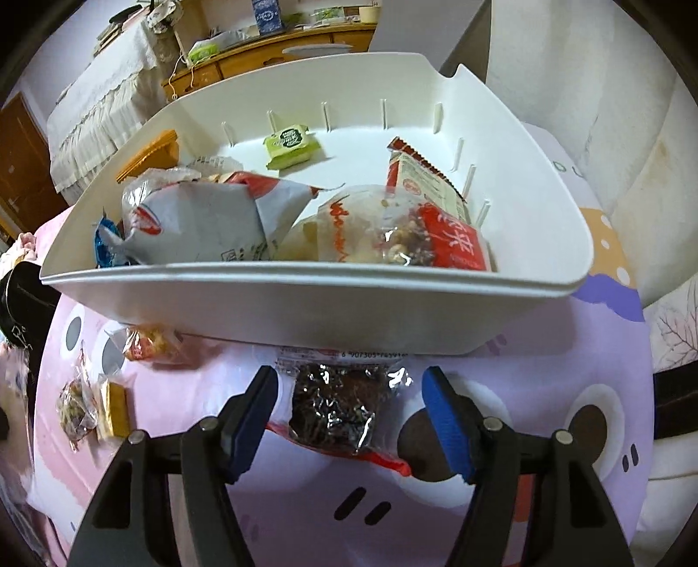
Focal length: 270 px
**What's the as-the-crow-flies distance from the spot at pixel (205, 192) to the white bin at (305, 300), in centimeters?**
about 6.3 centimeters

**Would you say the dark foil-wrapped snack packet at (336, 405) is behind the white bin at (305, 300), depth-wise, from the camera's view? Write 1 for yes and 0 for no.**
1

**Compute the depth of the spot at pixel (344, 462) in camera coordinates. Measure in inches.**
about 4.6 inches

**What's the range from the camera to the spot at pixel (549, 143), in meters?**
about 0.227 meters

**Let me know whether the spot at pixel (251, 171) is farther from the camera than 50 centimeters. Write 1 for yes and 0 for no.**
0

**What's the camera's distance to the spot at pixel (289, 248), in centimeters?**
about 11.3 centimeters

